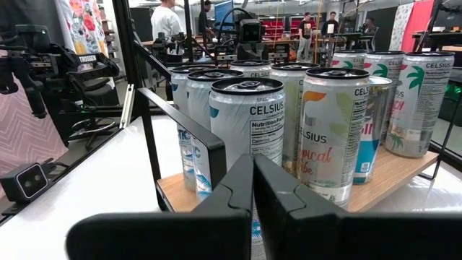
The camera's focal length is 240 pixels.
Input: The white canned beverage near (427, 66) length?
[A] 245 mm [B] 169 mm [C] 117 mm [D] 81 mm
Output: [B] 169 mm
Input: Which one is deeper in the image, the can near (287, 72) or the white canned beverage near (427, 66)?
[A] the white canned beverage [B] the can
Output: [A] the white canned beverage
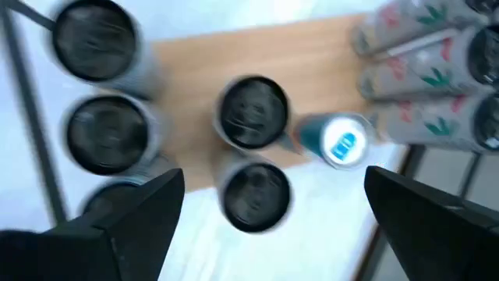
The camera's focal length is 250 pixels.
Input: The blue-topped can length?
[A] 41 mm [B] 80 mm
Output: [B] 80 mm
Input: Which one is deeper in the image, the light wooden board or the blue-topped can?
[A] the light wooden board [B] the blue-topped can
Output: [A] the light wooden board
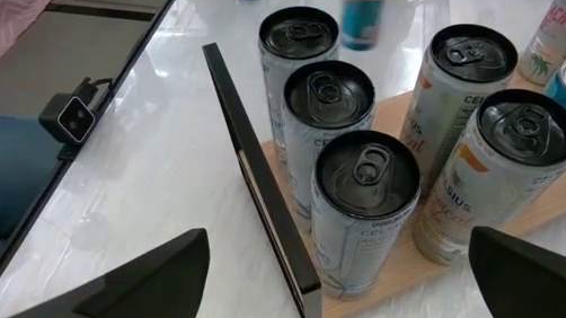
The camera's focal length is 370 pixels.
Input: Which one is deeper in the image, the black-topped can near (298, 31) or the white canned beverage near (518, 144)?
[A] the black-topped can [B] the white canned beverage
Output: [A] the black-topped can
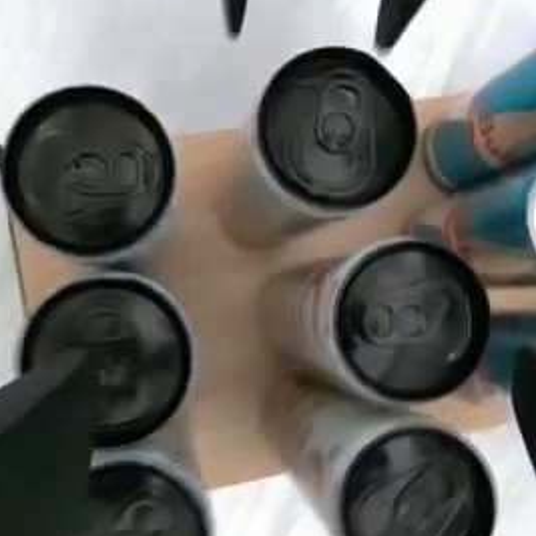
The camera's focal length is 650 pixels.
Input: Which one is deeper in the image, the light wooden board or the black-topped can near (91, 163)?
[A] the light wooden board [B] the black-topped can
Output: [A] the light wooden board
